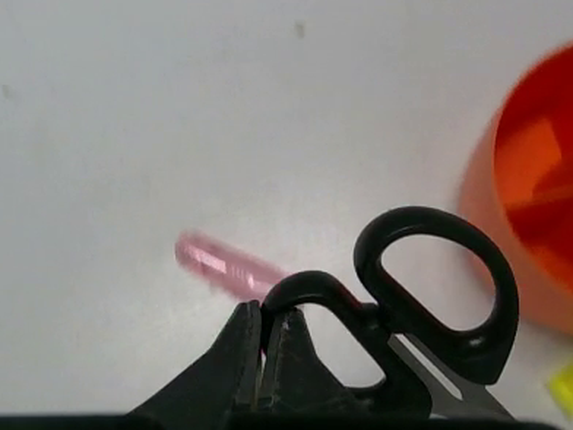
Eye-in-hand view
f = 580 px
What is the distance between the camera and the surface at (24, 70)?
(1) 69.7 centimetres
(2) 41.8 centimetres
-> (2)
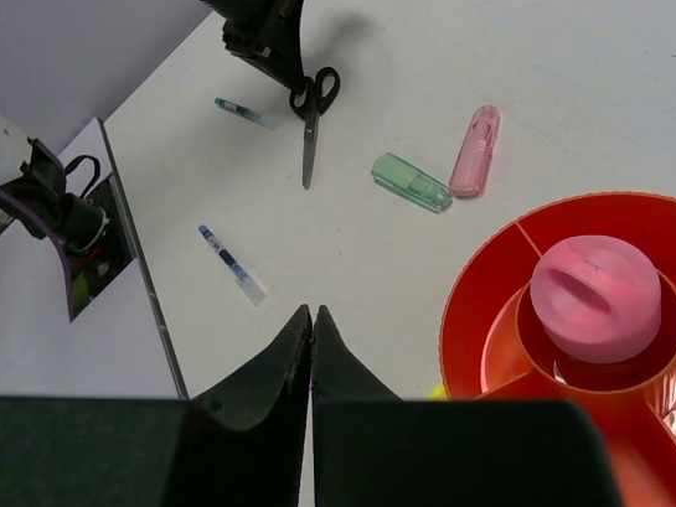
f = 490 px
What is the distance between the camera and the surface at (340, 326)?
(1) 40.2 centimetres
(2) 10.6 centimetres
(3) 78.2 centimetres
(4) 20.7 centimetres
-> (1)
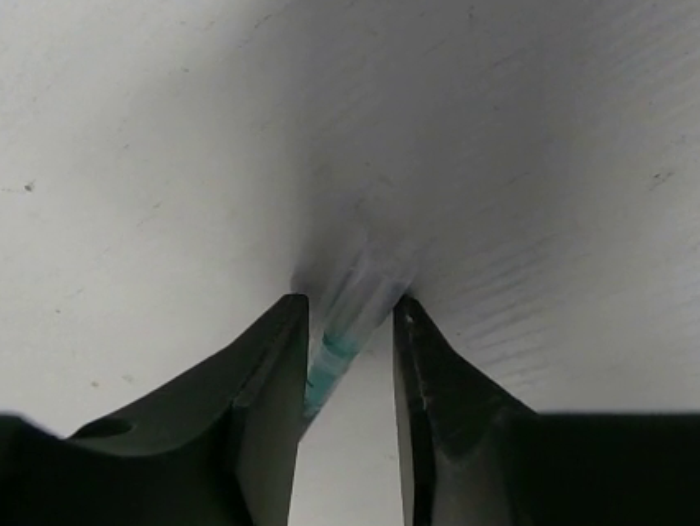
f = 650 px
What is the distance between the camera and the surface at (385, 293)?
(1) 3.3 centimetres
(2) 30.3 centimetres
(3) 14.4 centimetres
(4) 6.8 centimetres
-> (3)
